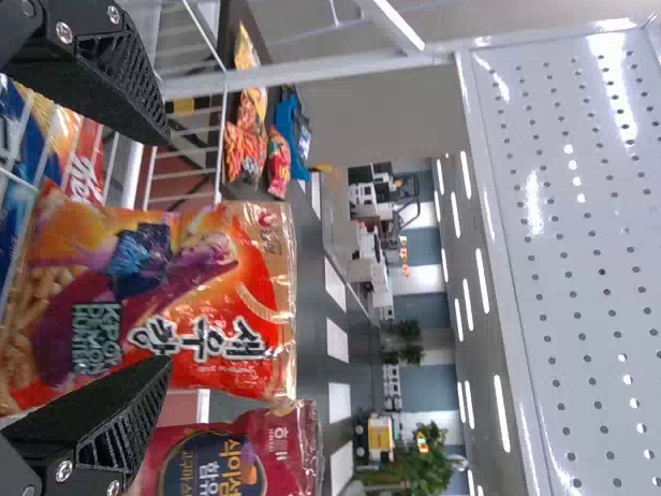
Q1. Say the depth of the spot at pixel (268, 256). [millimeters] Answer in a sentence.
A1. Measured from the camera, the spot at pixel (268, 256) is 336 millimeters away.

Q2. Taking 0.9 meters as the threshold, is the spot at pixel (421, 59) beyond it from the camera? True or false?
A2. False

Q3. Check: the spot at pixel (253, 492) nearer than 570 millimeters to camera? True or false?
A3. True

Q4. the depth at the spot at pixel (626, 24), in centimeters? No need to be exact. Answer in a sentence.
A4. Looking through the camera, the spot at pixel (626, 24) is about 40 centimeters away.

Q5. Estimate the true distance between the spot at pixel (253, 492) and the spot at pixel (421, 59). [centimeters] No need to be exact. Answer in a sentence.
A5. The spot at pixel (253, 492) and the spot at pixel (421, 59) sit about 41 centimeters from each other.

